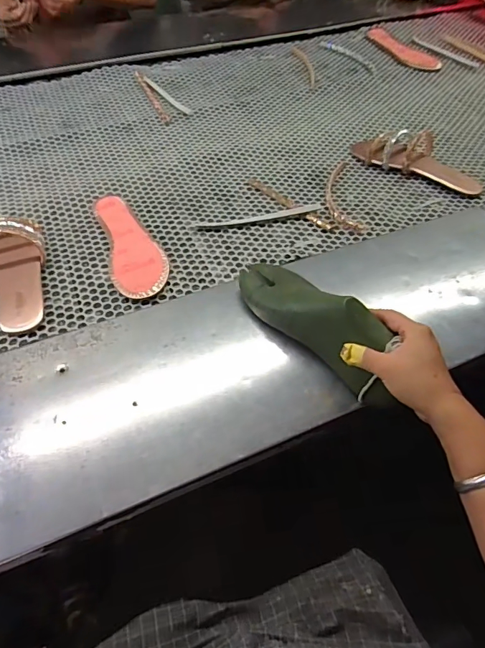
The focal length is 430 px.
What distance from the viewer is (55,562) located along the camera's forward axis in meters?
1.040

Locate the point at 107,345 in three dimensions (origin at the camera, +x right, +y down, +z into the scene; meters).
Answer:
(-0.171, 0.028, 0.548)

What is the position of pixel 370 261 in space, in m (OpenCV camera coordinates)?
(0.189, -0.093, 0.645)

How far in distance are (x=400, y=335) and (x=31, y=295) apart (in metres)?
0.503

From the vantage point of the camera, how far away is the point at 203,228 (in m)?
0.737

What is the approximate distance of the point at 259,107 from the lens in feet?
3.367

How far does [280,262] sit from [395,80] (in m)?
0.759

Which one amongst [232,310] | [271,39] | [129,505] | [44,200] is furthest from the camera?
[271,39]

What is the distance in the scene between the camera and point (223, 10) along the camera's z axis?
1.453 m

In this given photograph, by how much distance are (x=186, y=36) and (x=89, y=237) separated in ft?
3.853

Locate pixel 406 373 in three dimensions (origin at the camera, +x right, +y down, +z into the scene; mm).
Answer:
(161, 48, 430)

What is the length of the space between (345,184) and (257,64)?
55.6 cm

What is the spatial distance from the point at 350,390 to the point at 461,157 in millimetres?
660

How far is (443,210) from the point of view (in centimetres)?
77.9

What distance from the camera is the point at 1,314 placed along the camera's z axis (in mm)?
602

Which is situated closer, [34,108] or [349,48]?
[34,108]

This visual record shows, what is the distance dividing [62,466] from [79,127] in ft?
2.528

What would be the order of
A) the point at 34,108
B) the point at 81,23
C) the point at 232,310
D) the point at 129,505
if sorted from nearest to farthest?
the point at 129,505 < the point at 232,310 < the point at 34,108 < the point at 81,23

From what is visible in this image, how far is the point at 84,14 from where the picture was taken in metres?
1.413

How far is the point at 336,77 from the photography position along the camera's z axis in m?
1.117

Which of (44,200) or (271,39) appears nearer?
(44,200)

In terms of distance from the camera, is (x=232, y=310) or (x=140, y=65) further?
(x=140, y=65)

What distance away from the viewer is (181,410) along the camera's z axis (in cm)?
48.7
